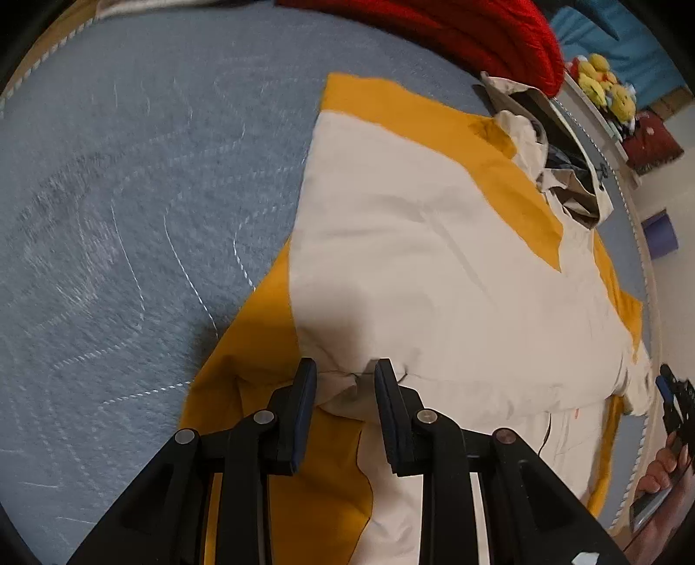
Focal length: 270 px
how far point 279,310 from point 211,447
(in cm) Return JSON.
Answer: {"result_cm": 7}
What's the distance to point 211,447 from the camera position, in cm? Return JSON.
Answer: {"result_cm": 7}
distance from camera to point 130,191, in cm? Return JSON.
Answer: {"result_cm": 13}
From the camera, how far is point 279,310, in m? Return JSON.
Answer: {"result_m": 0.12}
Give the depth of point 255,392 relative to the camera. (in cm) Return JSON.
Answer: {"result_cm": 12}
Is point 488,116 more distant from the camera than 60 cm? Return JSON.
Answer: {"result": false}
